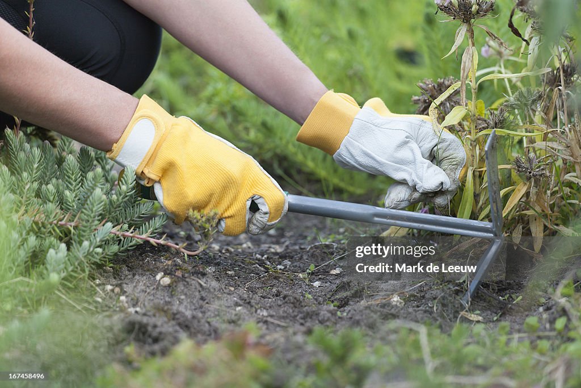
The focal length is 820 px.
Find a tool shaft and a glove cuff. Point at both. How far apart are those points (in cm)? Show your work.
Tool shaft: at (388, 217), depth ~ 84.8 cm
Glove cuff: at (140, 136), depth ~ 83.1 cm
Difference in the image plane ~ 26.7 cm
Depth difference = 84.8 - 83.1 = 1.7 cm
Total distance = sqrt(difference in the image plane**2 + depth difference**2) = sqrt(26.7**2 + 1.7**2) = 26.8 cm
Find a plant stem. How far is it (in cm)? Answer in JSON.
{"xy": [474, 95], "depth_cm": 84.5}
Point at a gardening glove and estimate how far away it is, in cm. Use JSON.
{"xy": [198, 172], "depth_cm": 83.4}
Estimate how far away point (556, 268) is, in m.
0.840
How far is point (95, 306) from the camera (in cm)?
77.1
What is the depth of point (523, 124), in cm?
88.5
